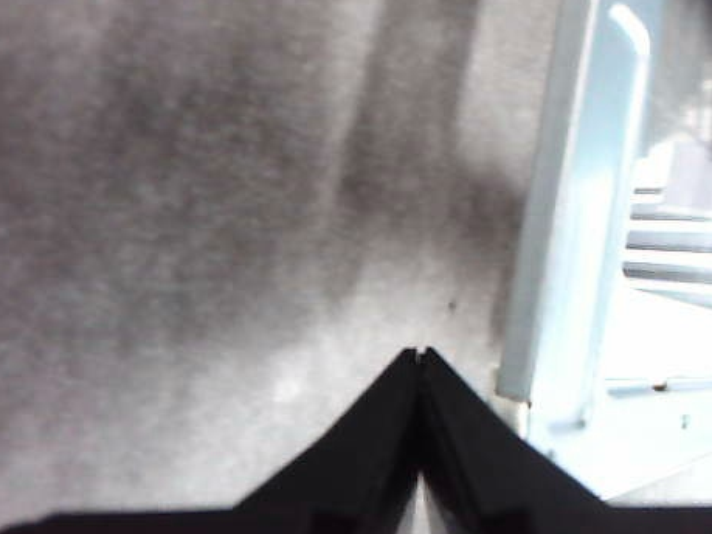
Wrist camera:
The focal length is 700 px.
Find the distance between point (x=283, y=73) and the camera.
(A) 5 inches
(B) 10 inches
=> A
Find the distance between point (x=694, y=426) and the camera.
(A) 33 inches
(B) 8 inches
(C) 12 inches
(D) 20 inches
=> B
Find the distance between point (x=72, y=165) and the camera.
(A) 4 inches
(B) 3 inches
=> A
Find the distance between point (x=275, y=364) and the camera.
(A) 14 inches
(B) 22 inches
(C) 9 inches
(D) 6 inches
=> D
Find the distance between point (x=267, y=398) and the camera.
(A) 6 inches
(B) 10 inches
(C) 19 inches
=> A
Find the distance between point (x=30, y=508) and the camera.
(A) 2 inches
(B) 5 inches
(C) 1 inch
=> B
What is the true 3D distance from point (x=30, y=508) to point (x=72, y=165)?
(A) 2 inches
(B) 1 inch
=> A
Estimate the camera's range to point (x=103, y=488).
(A) 8 inches
(B) 5 inches
=> B
